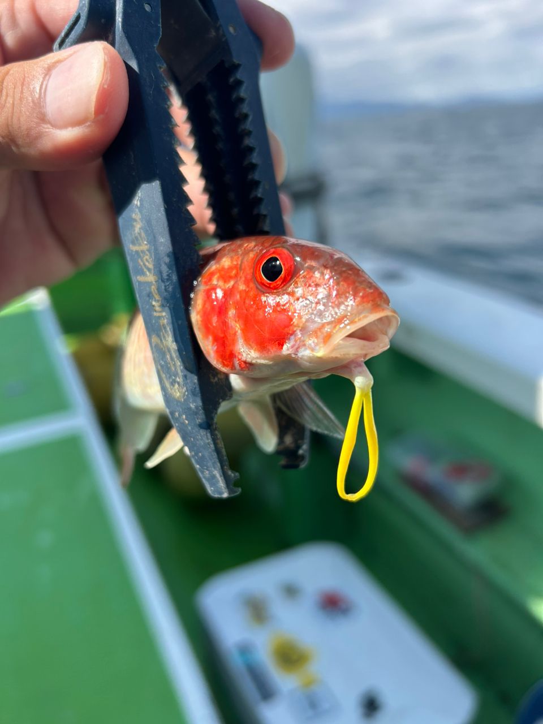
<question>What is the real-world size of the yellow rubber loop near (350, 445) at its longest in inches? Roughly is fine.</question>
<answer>1 inch</answer>
